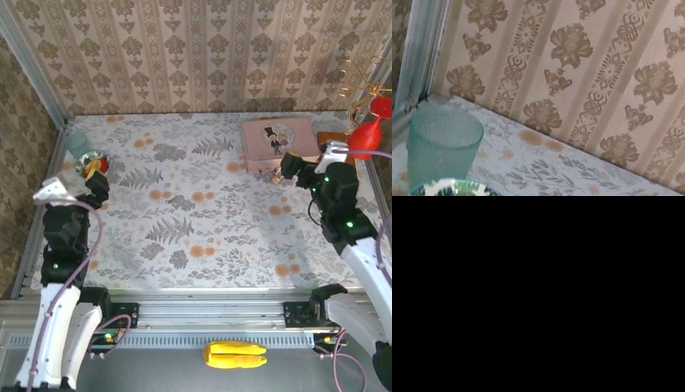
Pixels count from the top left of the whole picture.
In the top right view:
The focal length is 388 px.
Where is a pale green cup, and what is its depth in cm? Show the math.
Pixel: (444, 149)
Opposite edges: (407, 143), (477, 151)
Size in the image = √((477 - 407)² + (151 - 143)²) = 70 px
Physical size ≈ 7.2 cm
Depth = focal length · physical size / size in the image = 388 · 7.2 / 70 = 39.9 cm
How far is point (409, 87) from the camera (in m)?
0.630
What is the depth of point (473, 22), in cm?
60.7
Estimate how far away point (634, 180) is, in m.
0.644
